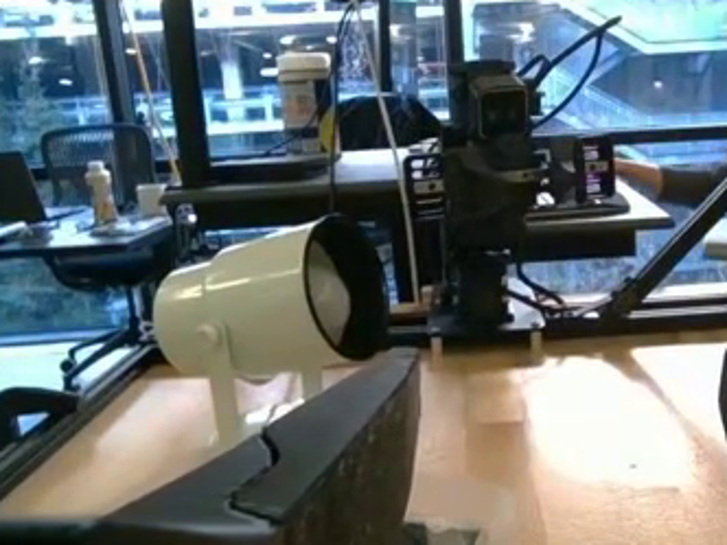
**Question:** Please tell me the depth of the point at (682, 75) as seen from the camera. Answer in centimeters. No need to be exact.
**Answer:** 305 cm.

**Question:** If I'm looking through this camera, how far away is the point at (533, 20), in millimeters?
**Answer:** 3135 mm.

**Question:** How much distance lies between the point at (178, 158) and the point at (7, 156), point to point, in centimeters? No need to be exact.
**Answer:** 141 cm.

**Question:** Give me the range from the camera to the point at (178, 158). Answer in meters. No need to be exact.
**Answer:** 1.19 m.

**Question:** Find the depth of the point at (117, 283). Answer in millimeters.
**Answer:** 2265 mm.

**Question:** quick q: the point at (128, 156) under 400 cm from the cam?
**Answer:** Yes.

